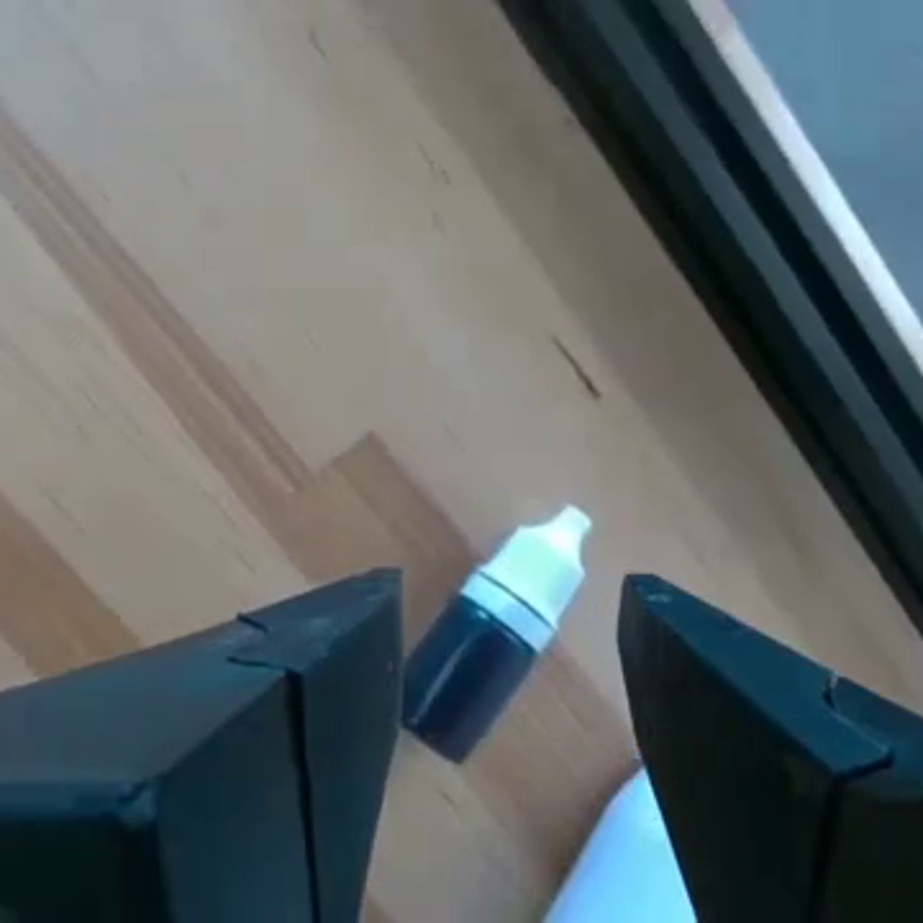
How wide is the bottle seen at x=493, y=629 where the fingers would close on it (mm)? 17 millimeters wide.
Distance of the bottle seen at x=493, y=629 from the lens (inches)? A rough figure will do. It's about 6 inches away.
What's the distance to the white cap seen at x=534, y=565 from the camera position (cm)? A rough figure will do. Maybe 14 centimeters.
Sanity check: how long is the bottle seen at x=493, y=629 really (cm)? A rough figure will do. About 5 centimeters.
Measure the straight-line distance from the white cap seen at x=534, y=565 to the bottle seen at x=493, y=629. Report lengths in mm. I'd say 13 millimeters.
